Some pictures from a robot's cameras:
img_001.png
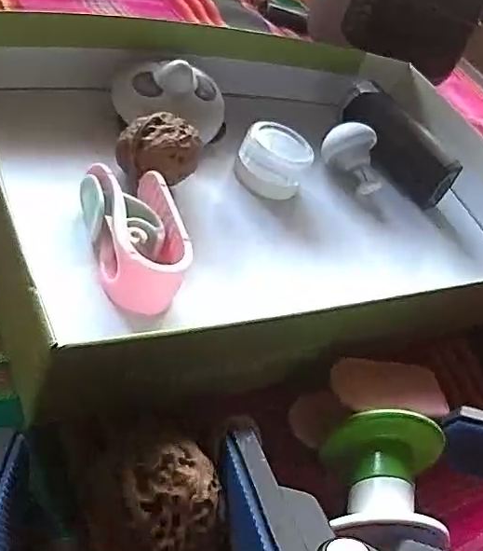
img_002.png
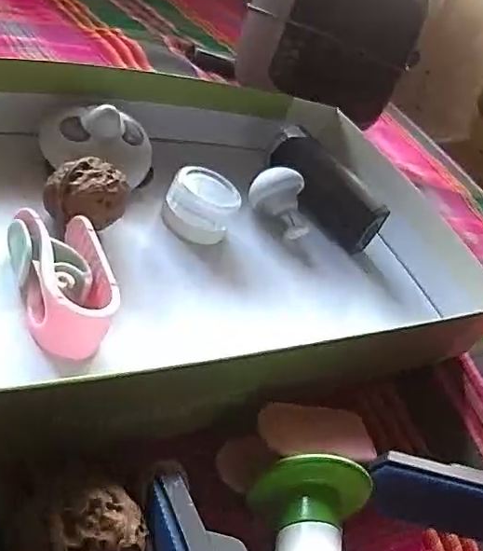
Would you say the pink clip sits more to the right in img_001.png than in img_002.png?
yes

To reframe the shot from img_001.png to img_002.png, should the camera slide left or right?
right

